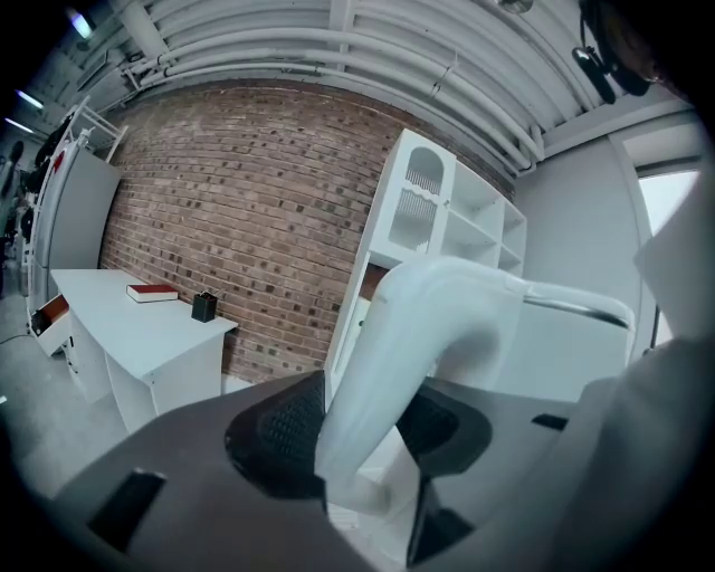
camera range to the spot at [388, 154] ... 96.9cm
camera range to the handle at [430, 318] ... 5.9cm
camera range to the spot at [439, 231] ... 68.2cm
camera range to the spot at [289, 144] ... 85.3cm
